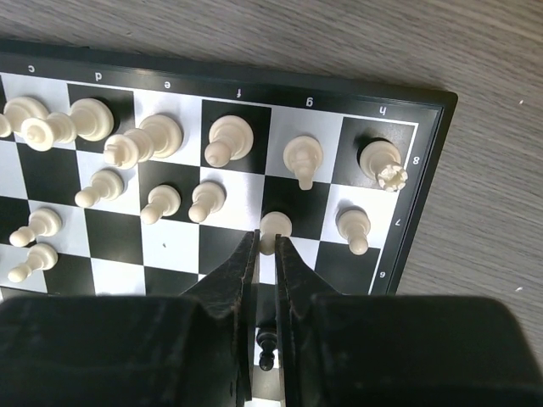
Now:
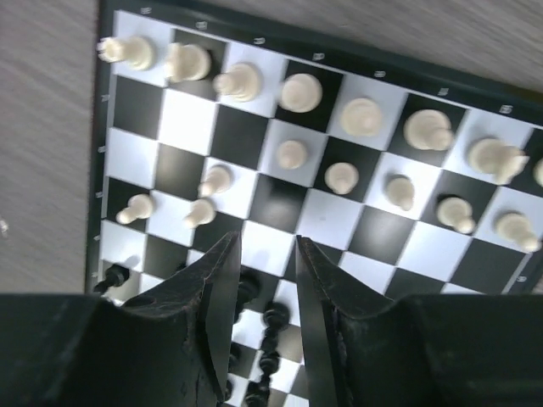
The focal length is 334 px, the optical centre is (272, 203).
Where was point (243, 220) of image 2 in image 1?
[90, 259]
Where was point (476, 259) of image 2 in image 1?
[329, 262]
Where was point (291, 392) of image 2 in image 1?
out of view
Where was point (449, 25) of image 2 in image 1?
[239, 18]
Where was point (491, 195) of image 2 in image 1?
[324, 195]
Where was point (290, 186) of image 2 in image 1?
[121, 217]
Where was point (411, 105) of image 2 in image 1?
[212, 114]
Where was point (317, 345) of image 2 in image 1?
on the gripper
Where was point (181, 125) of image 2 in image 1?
out of view
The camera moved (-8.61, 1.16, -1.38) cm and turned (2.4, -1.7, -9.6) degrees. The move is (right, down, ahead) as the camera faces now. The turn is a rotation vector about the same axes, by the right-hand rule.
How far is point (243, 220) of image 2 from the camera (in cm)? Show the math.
In image 1: (90, 259)
Lens distortion: small
With the camera's turn undone = (90, 259) rotated by (-2.4, 1.7, 9.6) degrees = (94, 242)
Shift in x = 94 - 243 = -149 px
Pixels from centre = 94 - 272 = -178 px
Depth = (focal length × move right - pixels from centre × move ahead) / shift = (334 × (-8.61) - (-178) × (-1.38)) / (-149) = (-2875.74 - 245.64) / (-149) = -3121.38 / (-149) = 20.9 cm
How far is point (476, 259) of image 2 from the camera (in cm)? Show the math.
In image 1: (329, 262)
Lens distortion: small
With the camera's turn undone = (329, 262) rotated by (-2.4, 1.7, 9.6) degrees = (328, 286)
Shift in x = 328 - 476 = -148 px
Pixels from centre = 328 - 272 = 56 px
Depth = (focal length × move right - pixels from centre × move ahead) / shift = (334 × (-8.61) - 56 × (-1.38)) / (-148) = (-2875.74 - (-77.28)) / (-148) = -2798.46 / (-148) = 18.9 cm
